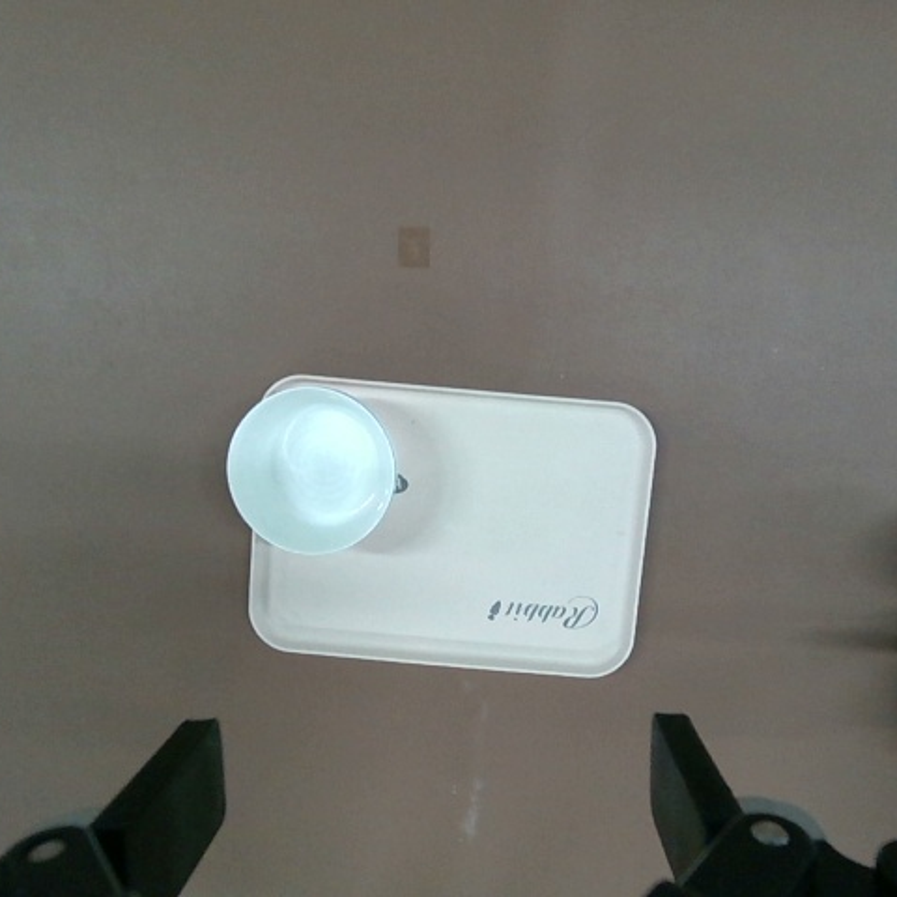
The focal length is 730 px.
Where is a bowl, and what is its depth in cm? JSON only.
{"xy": [313, 468], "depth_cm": 54.9}
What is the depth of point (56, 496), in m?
0.572
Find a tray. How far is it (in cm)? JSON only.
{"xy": [481, 542], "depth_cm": 57.1}
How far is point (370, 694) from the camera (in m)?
0.588
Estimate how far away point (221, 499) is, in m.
0.571
